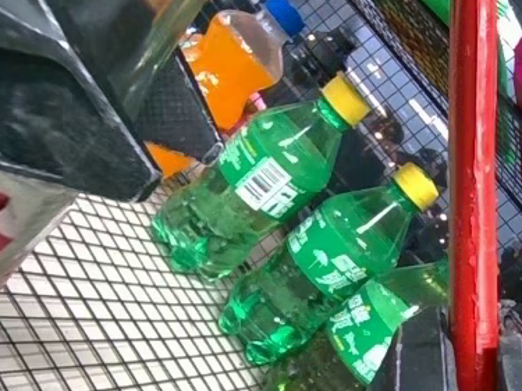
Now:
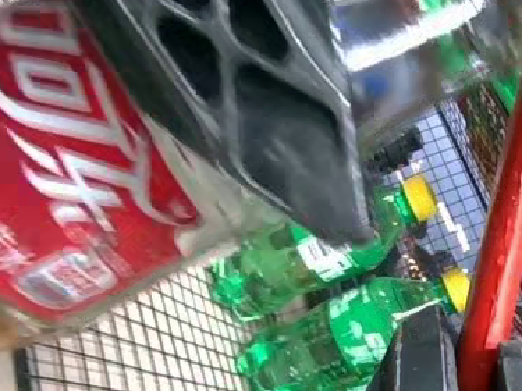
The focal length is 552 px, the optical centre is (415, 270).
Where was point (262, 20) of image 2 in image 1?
moved
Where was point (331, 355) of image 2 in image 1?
[307, 290]
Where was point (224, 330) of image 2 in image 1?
[196, 296]
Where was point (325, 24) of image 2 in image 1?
moved
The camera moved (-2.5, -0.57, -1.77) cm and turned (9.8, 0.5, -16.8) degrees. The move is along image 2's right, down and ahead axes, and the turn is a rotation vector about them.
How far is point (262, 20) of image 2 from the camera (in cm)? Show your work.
Match in image 1: it moved, so can't triangulate
Depth by eye ~ 7.1 cm
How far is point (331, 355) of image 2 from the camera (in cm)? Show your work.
Match in image 1: (307, 290)
Lens distortion: small
With the camera's turn undone = (307, 290) rotated by (-9.8, -0.5, 16.8) degrees = (285, 351)
Parallax in x = 285 - 331 = -46 px
Pixels from centre = 285 - 415 = -130 px
Depth = (focal length * move right - pixels from centre * move ahead) / parallax = (552 * (-2.5) - (-130) * (-1.77)) / (-46) = (-1380 - 230.1) / (-46) = -1610.1 / (-46) = 35.0 cm
